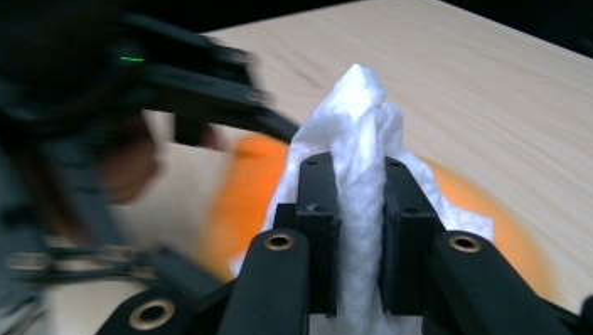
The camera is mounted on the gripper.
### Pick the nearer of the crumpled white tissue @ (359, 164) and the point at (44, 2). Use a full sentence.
From the camera's viewpoint, the closer of the crumpled white tissue @ (359, 164) and the point at (44, 2) is the crumpled white tissue @ (359, 164).

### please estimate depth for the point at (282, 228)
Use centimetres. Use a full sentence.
From where the picture was taken, the point at (282, 228) is about 7.8 cm away.

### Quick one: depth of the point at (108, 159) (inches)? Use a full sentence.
The point at (108, 159) has a depth from the camera of 6.6 in.

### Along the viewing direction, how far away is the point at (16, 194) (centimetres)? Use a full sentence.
The camera is separated from the point at (16, 194) by 11.6 cm.

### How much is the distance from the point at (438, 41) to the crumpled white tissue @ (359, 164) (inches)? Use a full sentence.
distance from the point at (438, 41) to the crumpled white tissue @ (359, 164) is roughly 18.2 in

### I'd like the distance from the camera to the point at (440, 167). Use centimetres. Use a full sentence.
From where the picture was taken, the point at (440, 167) is about 29.4 cm away.

